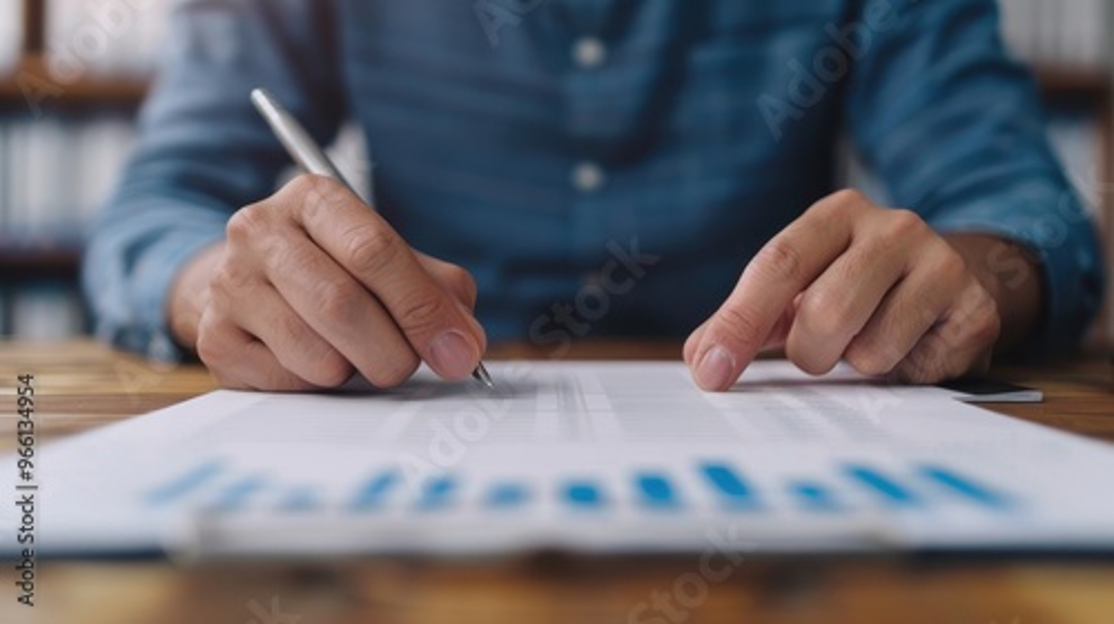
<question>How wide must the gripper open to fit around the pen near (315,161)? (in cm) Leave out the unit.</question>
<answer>0.9</answer>
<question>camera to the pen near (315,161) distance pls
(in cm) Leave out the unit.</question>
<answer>53.4</answer>
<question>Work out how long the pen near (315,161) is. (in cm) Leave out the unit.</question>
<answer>13.0</answer>
